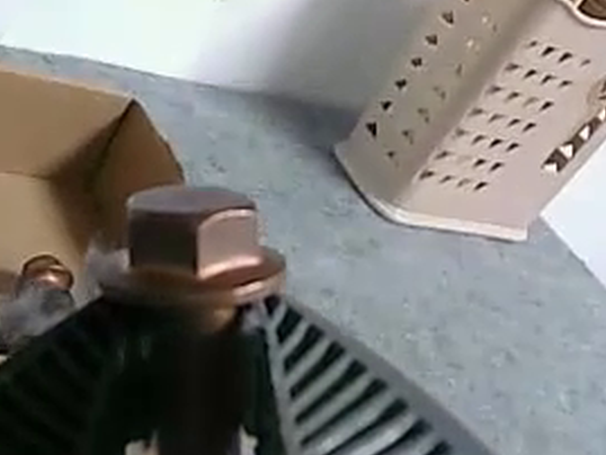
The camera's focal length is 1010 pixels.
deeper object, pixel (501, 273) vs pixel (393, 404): Pixel (501, 273).
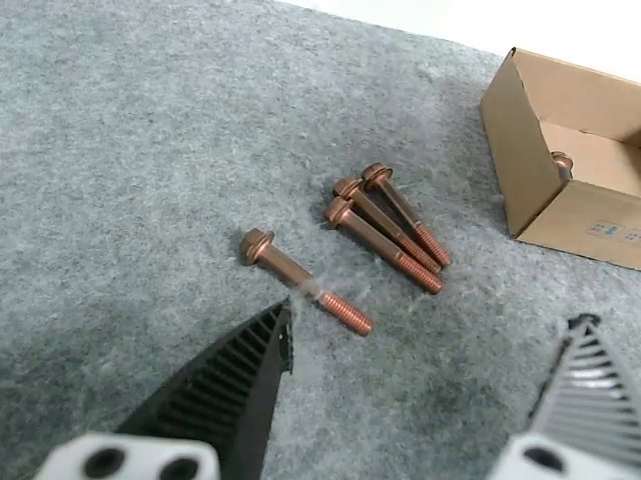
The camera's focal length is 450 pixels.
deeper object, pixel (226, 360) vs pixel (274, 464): Pixel (274, 464).
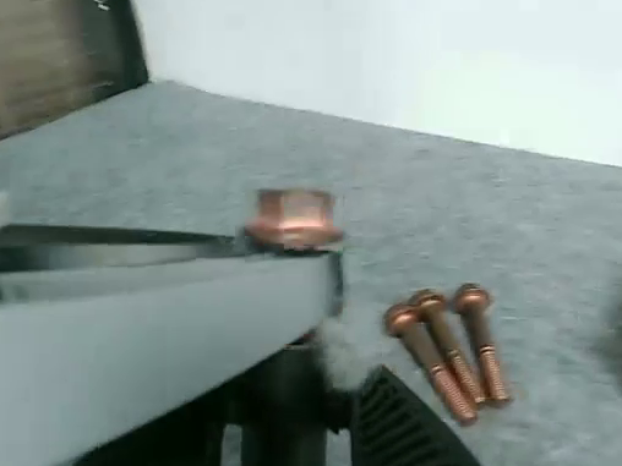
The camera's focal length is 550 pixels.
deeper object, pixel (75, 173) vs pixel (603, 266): Pixel (75, 173).
